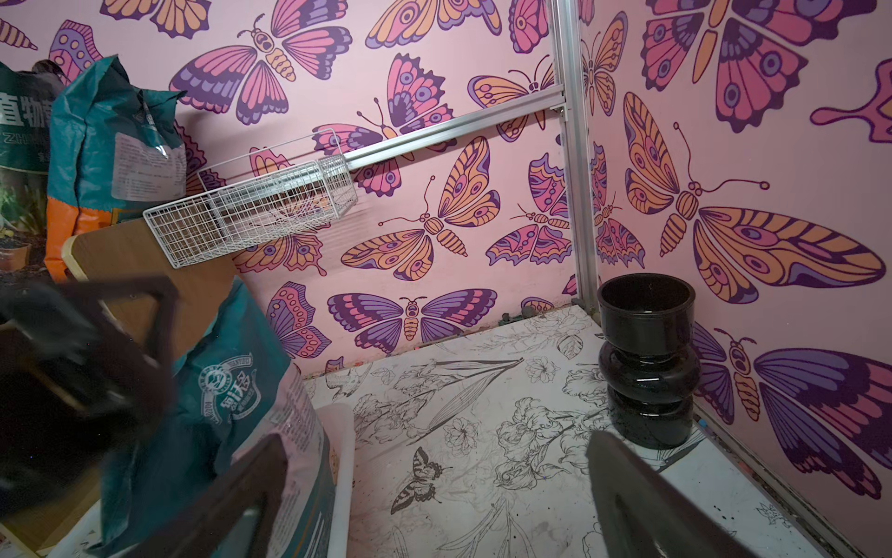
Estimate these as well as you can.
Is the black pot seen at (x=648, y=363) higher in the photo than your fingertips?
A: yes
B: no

A: yes

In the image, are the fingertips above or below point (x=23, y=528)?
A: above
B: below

A: above

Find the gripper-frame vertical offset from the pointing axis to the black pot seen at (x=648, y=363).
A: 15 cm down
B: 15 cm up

A: 15 cm down

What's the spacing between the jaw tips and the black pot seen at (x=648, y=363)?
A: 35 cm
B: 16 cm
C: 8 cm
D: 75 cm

A: 35 cm

